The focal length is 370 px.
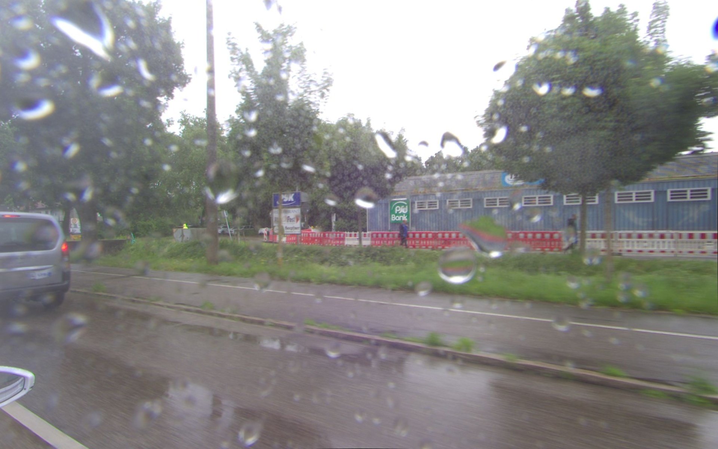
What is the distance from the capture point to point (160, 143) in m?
17.4

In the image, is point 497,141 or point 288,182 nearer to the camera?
point 497,141

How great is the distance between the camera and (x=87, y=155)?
15.3 m

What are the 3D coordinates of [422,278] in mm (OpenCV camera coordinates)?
(1504, 1079, 8797)

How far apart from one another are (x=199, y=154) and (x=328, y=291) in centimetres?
5674

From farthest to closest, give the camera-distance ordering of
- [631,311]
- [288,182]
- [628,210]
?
[628,210] > [288,182] > [631,311]

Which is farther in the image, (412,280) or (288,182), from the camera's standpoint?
(288,182)

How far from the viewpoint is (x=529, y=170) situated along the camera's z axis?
26.2ft

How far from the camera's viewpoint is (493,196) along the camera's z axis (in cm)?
3020

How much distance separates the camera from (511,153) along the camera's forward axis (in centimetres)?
1420

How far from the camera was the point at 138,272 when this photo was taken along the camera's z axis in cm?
1249

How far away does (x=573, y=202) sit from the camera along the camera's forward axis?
27276mm

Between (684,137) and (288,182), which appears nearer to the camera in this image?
(684,137)

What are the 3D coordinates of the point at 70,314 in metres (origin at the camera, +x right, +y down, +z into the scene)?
(-5.51, 1.52, 7.00)

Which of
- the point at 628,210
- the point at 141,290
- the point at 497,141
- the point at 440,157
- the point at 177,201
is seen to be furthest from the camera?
the point at 440,157

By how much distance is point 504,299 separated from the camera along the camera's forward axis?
24.4 feet

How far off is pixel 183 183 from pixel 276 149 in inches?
2172

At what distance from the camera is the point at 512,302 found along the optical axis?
7.34 metres

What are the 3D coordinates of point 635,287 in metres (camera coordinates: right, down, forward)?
(5.16, 1.01, 6.85)

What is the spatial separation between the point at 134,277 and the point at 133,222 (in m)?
44.3

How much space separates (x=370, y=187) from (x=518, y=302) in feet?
37.8

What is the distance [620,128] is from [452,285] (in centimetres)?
427

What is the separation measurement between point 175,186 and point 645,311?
6744 cm
